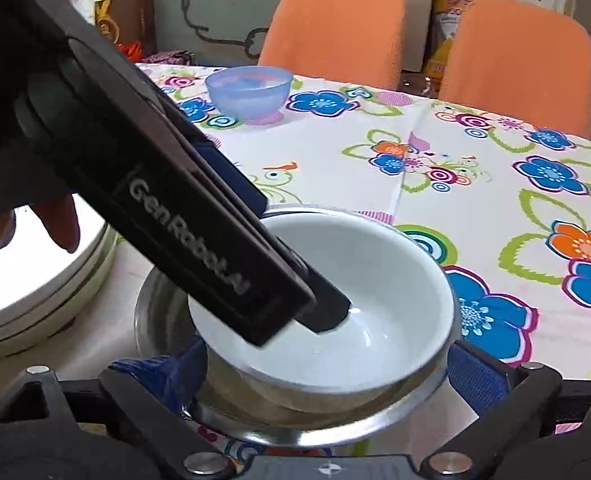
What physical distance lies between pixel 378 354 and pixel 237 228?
0.094m

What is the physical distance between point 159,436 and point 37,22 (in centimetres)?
9.0

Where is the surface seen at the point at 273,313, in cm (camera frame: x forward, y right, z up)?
(9.5, -0.5, -1.7)

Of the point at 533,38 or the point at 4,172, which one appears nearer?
the point at 4,172

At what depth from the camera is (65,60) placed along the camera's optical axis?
0.238 feet

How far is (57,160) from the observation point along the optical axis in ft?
0.246

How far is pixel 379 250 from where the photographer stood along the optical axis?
0.179 m

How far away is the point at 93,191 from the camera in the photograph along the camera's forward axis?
79 millimetres

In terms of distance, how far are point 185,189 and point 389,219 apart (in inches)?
9.44

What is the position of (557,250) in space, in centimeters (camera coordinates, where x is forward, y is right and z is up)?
(27.8, 20.2, -0.8)

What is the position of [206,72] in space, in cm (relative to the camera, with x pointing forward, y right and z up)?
(62.1, -14.6, 26.5)

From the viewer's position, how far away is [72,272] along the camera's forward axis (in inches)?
8.19

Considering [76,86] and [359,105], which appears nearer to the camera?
[76,86]

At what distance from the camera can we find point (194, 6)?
1.588m

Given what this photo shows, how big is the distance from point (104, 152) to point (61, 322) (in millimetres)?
178

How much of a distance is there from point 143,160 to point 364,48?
93.7 cm

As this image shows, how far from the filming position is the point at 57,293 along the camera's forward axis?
0.200m

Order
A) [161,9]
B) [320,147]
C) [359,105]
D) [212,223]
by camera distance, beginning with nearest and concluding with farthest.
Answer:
[212,223] < [320,147] < [359,105] < [161,9]

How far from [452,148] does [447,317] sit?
12.41 inches

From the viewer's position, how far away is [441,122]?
18.30 inches

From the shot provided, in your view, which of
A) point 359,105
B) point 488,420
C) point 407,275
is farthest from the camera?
point 359,105

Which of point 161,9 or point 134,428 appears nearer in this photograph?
point 134,428

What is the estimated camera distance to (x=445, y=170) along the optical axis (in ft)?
1.216
